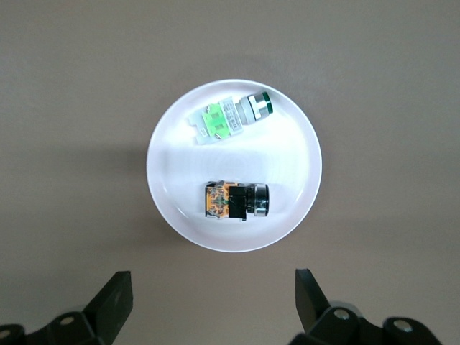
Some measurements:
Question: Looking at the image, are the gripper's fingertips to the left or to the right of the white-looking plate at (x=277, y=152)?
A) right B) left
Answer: B

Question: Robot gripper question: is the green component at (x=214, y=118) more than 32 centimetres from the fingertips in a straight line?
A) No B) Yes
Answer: A

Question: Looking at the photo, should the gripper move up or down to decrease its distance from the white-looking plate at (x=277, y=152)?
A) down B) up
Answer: B

